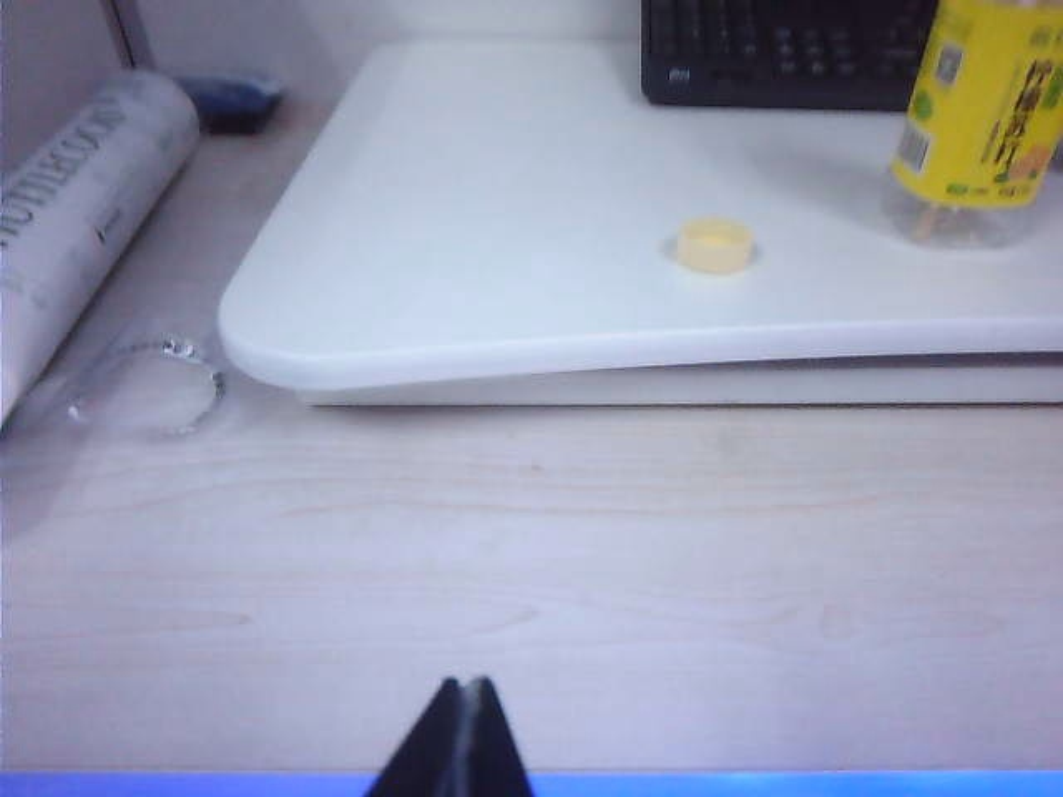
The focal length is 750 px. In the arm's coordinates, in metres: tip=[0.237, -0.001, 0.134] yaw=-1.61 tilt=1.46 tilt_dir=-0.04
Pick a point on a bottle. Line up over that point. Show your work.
Bottle: at (984, 125)
Where the gripper would land: below the image
Error right in the image ≈ 0.191 m
Error up in the image ≈ 0.277 m
Image right, in the arm's axes = (cos(yaw), sin(yaw)) = (cos(-1.61), sin(-1.61)) = (-0.039, -0.999)
Image up, in the arm's axes = (-sin(yaw), cos(yaw)) = (0.999, -0.039)
Move = error right × image right + error up × image up = 0.191 × (-0.039, -0.999) + 0.277 × (0.999, -0.039) = (0.269, -0.202) m
Goal = tip + move = (0.237, -0.001) + (0.269, -0.202) = (0.506, -0.203) m
Length of the move = √(0.269² + (-0.202)²) = 0.336 m
Already lined up (within 0.02 m)? 0.336 ≥ 0.02, so no
